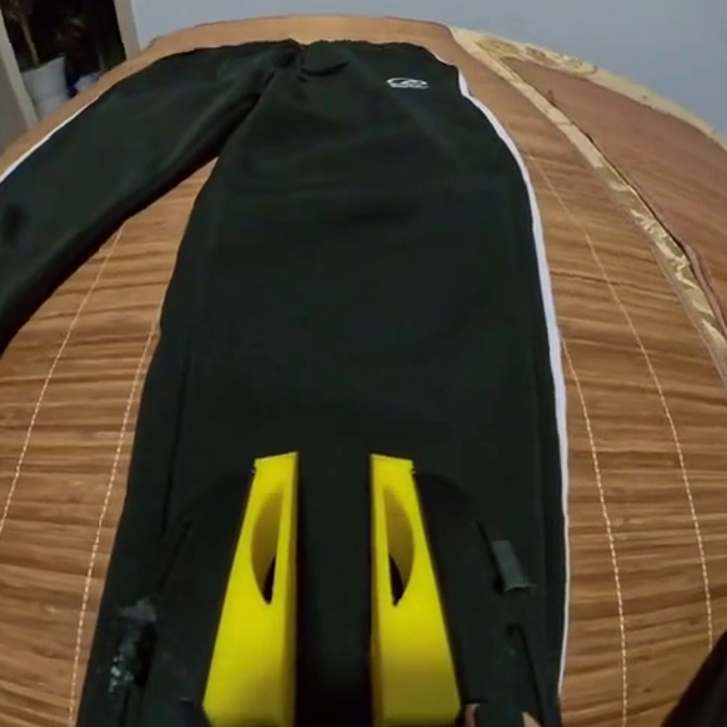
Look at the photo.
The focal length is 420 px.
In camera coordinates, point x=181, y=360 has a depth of 0.22 metres.
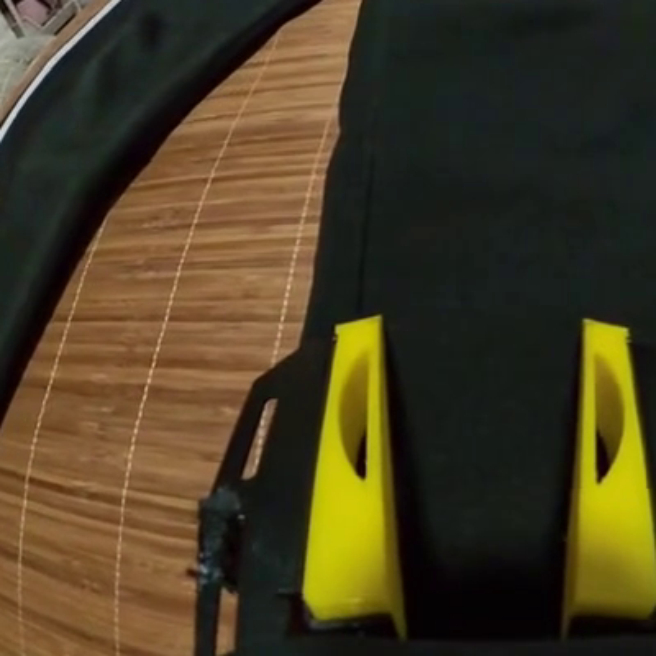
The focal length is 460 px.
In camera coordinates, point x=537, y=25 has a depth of 0.26 metres.
